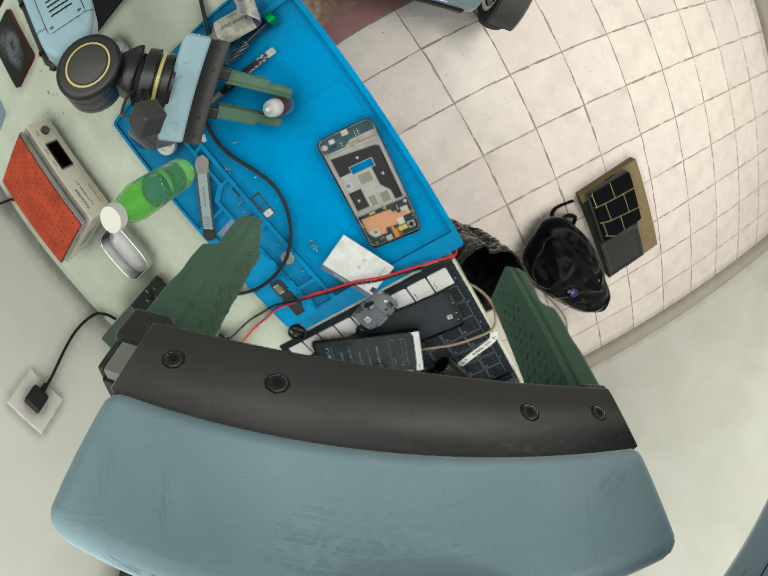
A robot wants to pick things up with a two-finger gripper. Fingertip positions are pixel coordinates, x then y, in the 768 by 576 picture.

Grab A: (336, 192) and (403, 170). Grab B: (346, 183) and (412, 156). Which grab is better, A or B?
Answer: A

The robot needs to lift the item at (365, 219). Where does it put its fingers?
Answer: [[338, 196], [402, 167]]

